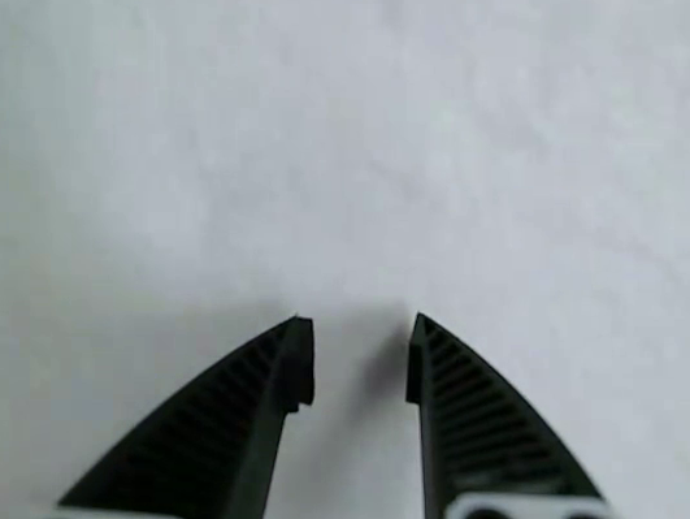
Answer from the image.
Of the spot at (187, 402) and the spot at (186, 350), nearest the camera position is the spot at (187, 402).
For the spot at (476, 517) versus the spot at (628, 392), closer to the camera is the spot at (476, 517).
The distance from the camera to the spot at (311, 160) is 14.6 cm.
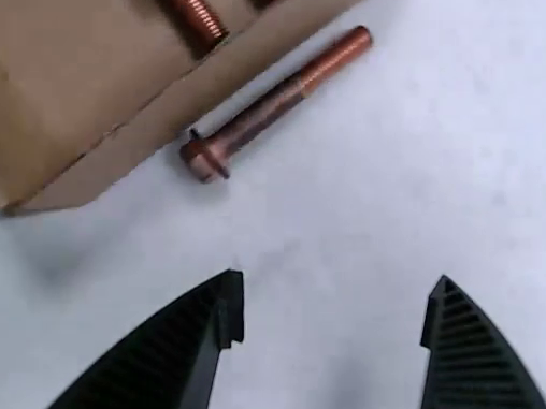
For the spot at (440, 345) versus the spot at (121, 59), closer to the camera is the spot at (440, 345).
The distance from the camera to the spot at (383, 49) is 15.8 cm.
